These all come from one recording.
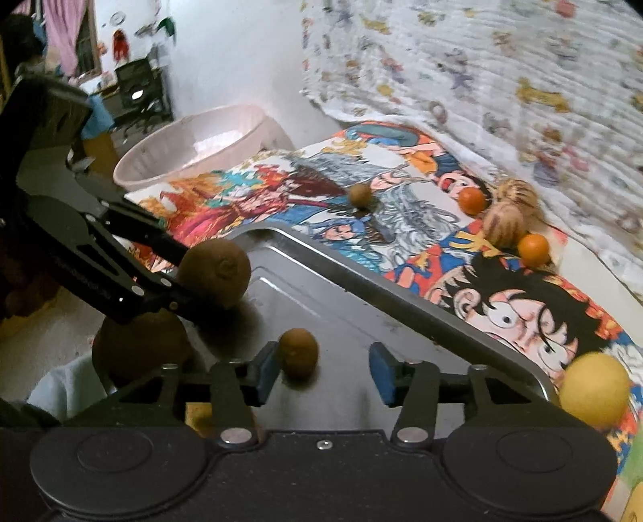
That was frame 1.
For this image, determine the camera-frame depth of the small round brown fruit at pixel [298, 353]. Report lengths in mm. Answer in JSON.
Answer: {"estimate_mm": 176}
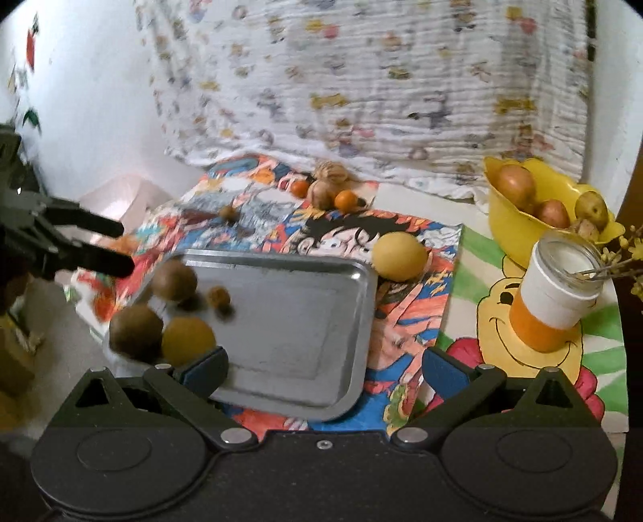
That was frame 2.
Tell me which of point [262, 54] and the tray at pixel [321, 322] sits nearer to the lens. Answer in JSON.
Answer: {"estimate": "tray at pixel [321, 322]"}
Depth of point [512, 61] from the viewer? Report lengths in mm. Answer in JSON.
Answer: {"estimate_mm": 280}
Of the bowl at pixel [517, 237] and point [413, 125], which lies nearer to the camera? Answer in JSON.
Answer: {"estimate": "bowl at pixel [517, 237]"}
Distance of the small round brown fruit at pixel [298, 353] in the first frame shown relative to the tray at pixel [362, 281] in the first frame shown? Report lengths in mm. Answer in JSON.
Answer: {"estimate_mm": 82}
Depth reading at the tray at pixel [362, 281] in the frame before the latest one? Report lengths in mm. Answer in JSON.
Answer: {"estimate_mm": 231}
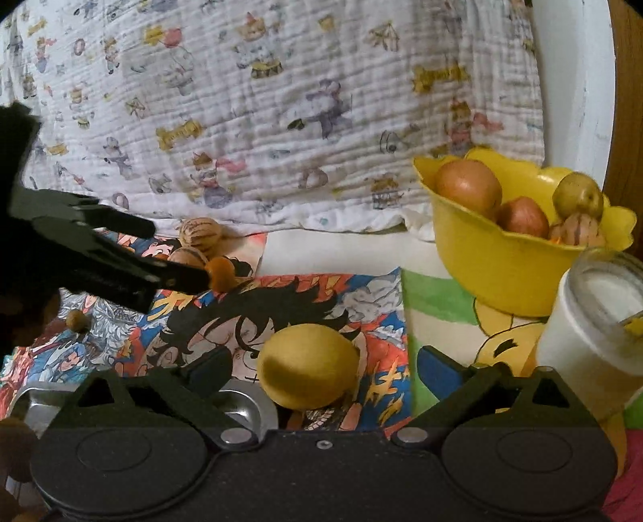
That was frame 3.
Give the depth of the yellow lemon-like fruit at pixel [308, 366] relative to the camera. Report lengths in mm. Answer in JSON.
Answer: {"estimate_mm": 167}
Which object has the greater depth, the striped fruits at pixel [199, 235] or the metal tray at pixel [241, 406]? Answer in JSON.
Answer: {"estimate": "striped fruits"}
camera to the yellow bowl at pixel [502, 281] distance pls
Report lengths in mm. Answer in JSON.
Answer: {"estimate_mm": 198}
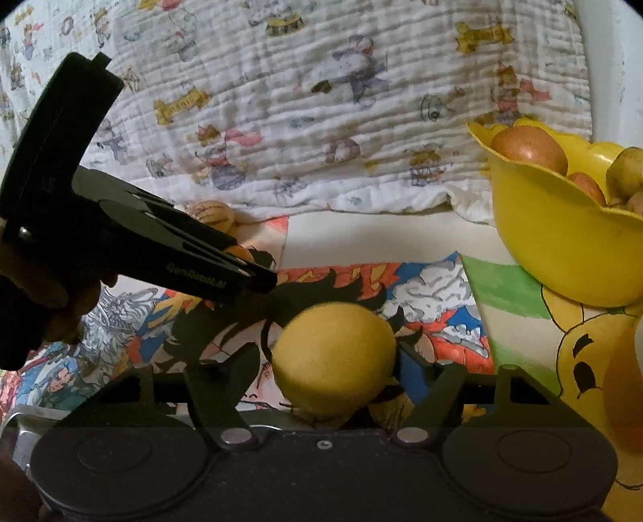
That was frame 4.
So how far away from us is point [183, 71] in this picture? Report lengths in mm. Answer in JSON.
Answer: {"estimate_mm": 230}
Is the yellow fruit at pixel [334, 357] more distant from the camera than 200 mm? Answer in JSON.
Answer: {"estimate": false}
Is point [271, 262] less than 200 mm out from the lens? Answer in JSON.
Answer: {"estimate": false}
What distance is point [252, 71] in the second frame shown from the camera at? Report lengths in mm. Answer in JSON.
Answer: {"estimate_mm": 479}
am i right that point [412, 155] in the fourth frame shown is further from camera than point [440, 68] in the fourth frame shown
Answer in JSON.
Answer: {"estimate": true}
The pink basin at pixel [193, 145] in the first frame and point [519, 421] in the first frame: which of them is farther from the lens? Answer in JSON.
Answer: {"estimate": "pink basin at pixel [193, 145] in the first frame"}
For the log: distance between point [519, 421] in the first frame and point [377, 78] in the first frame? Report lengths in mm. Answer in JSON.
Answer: {"estimate_mm": 568}
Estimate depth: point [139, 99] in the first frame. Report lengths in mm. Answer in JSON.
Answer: {"estimate_mm": 2617}
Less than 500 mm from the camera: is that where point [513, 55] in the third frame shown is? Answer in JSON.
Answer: {"estimate": true}
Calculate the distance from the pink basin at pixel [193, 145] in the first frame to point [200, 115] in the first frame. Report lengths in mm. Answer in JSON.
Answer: {"estimate_mm": 134}
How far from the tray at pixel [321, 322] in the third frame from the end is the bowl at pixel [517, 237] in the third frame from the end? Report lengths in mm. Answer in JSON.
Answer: {"estimate_mm": 255}
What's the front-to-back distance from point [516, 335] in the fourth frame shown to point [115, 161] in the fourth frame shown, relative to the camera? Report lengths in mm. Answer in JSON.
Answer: {"estimate_mm": 142}
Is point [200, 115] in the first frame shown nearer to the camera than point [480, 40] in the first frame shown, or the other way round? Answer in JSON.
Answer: {"estimate": "point [480, 40] in the first frame shown"}
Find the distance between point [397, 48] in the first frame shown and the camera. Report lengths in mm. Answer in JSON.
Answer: {"estimate_mm": 377}
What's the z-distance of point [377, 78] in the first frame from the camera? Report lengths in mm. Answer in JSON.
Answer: {"estimate_mm": 457}
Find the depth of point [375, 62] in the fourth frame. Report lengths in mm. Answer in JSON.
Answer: {"estimate_mm": 217}
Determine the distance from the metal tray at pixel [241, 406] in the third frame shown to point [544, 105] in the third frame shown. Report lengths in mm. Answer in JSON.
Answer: {"estimate_mm": 430}
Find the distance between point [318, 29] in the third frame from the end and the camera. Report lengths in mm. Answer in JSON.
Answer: {"estimate_mm": 372}
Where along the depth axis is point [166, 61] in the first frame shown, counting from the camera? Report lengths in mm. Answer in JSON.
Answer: {"estimate_mm": 2264}
